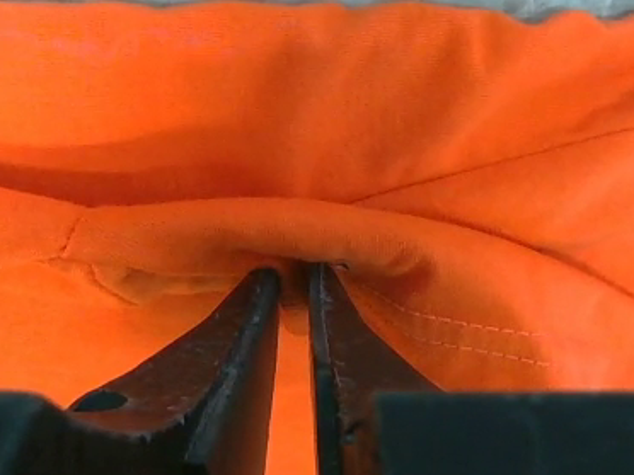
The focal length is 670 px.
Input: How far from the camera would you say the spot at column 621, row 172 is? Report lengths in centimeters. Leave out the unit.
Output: 16
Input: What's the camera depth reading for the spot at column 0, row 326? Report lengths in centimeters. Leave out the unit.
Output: 14
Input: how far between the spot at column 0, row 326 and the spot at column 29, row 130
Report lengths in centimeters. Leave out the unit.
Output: 4
